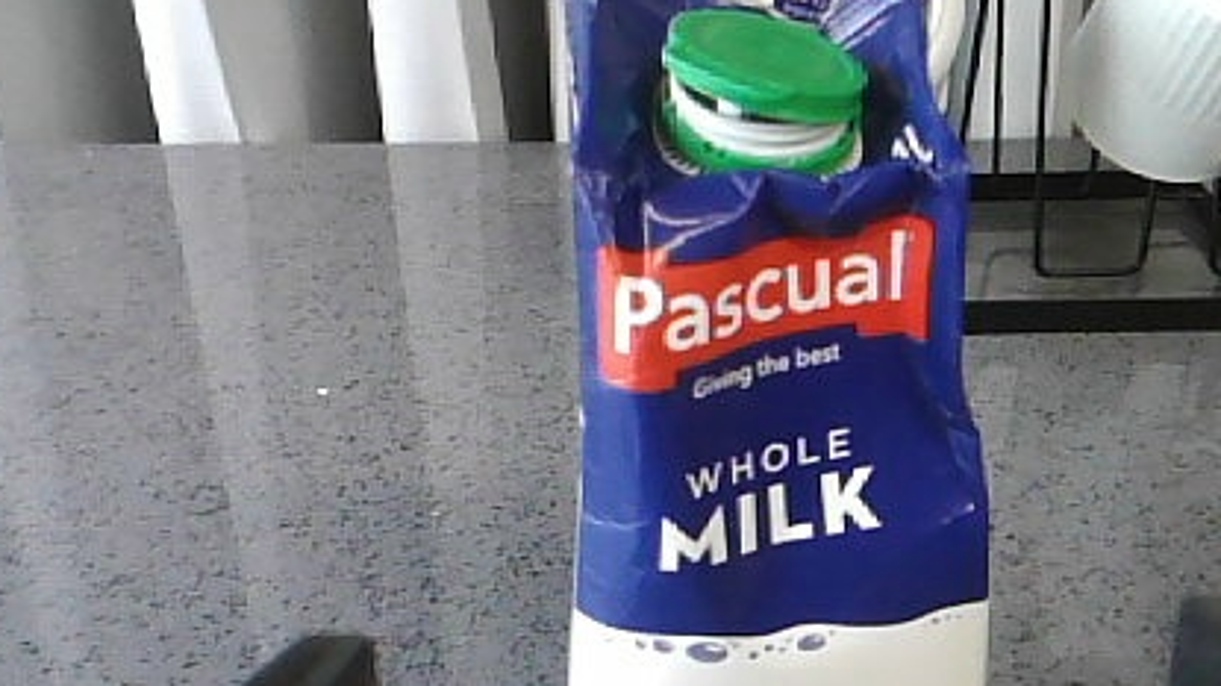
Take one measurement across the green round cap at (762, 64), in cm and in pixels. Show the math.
Actual span ≈ 2.9 cm
Edges: (666, 40), (863, 89)
Span in pixels = √((863 - 666)² + (89 - 40)²) = 203 px
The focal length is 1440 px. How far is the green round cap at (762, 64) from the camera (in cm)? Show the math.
Distance = focal length × actual span / span in pixels = 1440 × 2.9 / 203 = 20.6 cm
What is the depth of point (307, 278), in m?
0.579
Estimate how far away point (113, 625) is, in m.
0.395
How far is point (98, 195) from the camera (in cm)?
64.8
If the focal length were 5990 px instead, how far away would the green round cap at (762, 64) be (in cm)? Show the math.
Distance = focal length × actual span / span in pixels = 5990 × 2.9 / 203 = 85.6 cm
